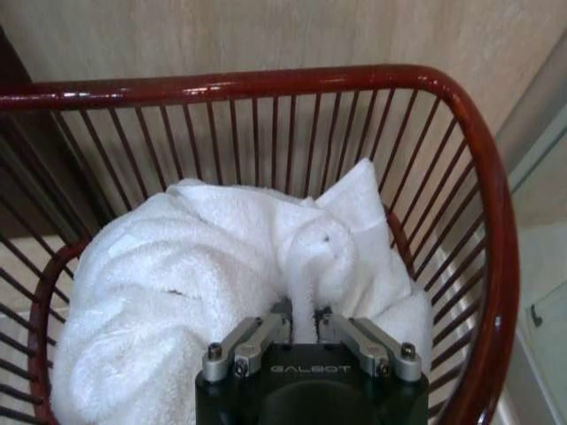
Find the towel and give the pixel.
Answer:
[196,266]

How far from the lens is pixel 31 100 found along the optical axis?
223mm

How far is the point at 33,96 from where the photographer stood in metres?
0.223
